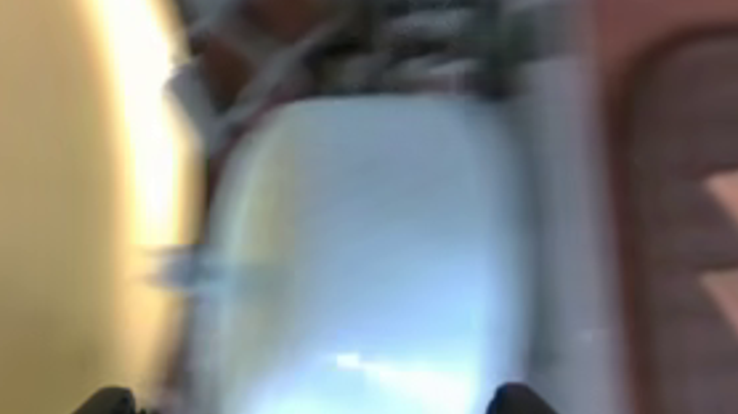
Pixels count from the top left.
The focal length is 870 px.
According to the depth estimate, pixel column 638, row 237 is 13.0 in from the camera.
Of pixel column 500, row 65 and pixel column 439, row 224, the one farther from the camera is pixel column 500, row 65.
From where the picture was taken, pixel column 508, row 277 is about 7.9 in away.
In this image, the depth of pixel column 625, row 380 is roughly 12.6 in.
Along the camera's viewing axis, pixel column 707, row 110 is 13.4 in out.
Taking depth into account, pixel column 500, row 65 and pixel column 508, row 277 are 4.3 in apart.
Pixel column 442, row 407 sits 7.7 in from the camera.
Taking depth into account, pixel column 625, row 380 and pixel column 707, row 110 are 4.3 in apart.
